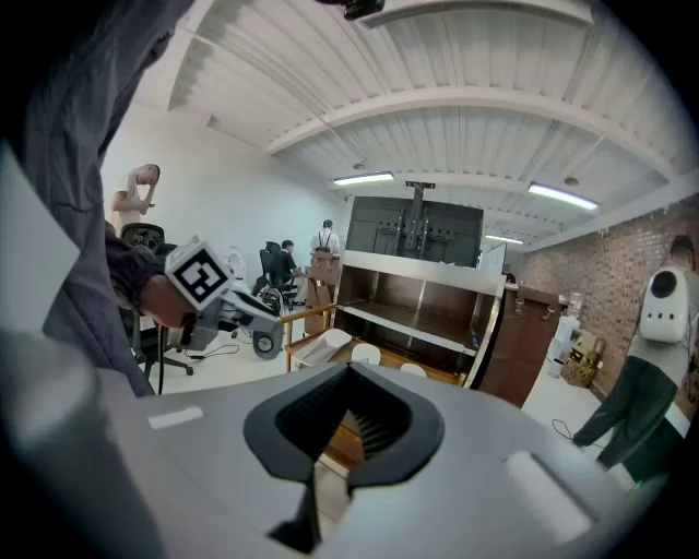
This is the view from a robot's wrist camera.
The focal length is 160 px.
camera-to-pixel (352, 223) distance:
151cm
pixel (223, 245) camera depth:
208cm
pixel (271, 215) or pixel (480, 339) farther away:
Pixel (271, 215)
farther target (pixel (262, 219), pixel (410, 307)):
Pixel (262, 219)
